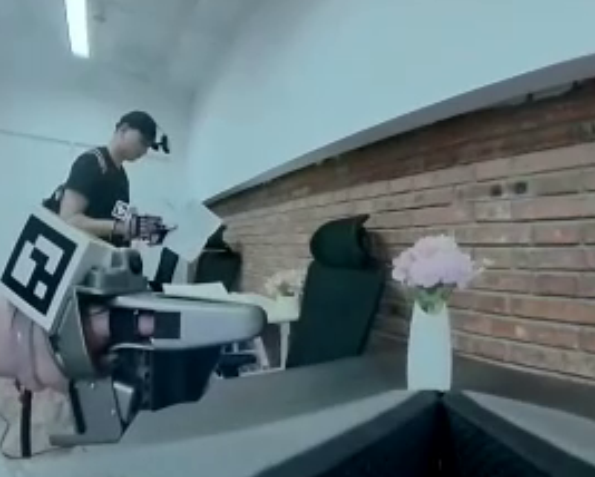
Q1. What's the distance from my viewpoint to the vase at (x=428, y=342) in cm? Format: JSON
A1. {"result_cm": 51.9}

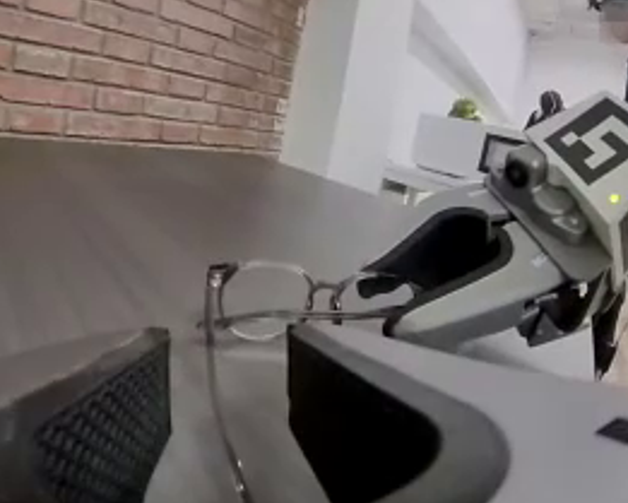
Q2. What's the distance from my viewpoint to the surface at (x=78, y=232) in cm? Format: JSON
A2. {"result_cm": 28.0}

